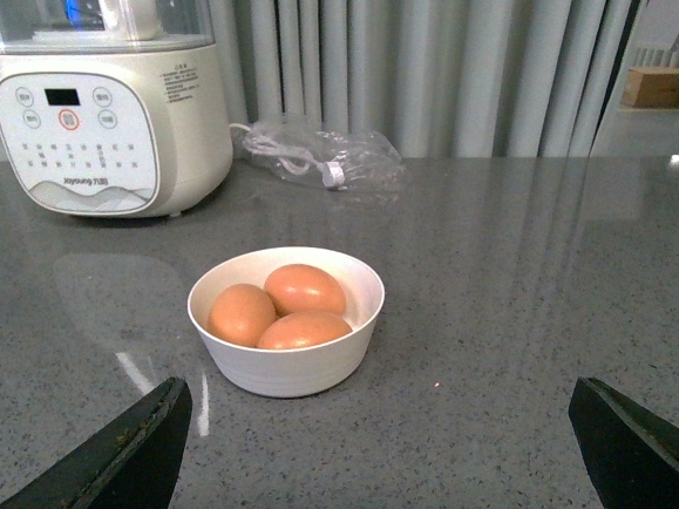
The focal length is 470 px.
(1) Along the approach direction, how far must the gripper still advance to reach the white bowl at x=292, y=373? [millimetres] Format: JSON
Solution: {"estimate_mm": 116}
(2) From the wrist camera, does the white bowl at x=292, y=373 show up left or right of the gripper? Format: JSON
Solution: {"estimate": "left"}
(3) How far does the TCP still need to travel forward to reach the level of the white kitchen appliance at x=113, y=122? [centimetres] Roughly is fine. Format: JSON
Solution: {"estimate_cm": 36}
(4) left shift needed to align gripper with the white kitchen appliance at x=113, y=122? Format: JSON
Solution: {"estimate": true}
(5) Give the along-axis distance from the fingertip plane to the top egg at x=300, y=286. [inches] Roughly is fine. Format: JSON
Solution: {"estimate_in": 7}
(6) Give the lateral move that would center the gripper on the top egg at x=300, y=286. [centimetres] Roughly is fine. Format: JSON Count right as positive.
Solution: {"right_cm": -3}
